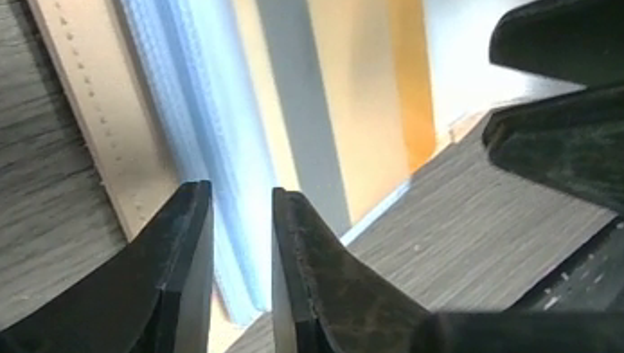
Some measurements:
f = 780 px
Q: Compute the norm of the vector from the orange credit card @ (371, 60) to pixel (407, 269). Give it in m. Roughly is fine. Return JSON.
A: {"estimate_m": 0.09}
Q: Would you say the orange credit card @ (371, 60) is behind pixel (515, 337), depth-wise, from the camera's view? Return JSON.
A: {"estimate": true}
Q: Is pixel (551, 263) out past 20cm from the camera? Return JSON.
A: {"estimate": true}
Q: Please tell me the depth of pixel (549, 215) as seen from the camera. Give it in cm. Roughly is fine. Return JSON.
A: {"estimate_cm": 31}
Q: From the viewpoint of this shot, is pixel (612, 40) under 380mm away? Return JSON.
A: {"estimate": true}
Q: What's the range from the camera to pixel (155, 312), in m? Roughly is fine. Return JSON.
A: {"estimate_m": 0.09}
